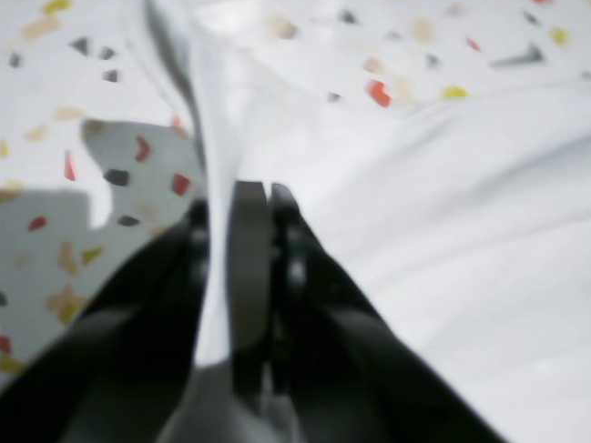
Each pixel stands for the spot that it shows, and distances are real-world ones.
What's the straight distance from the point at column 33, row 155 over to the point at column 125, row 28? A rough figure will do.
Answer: 7cm
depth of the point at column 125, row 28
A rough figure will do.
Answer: 22cm
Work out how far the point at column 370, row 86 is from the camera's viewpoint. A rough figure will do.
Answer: 23cm
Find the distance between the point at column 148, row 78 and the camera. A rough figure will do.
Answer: 22cm
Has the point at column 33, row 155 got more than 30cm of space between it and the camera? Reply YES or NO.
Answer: NO
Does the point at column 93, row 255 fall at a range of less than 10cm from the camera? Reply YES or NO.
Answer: NO
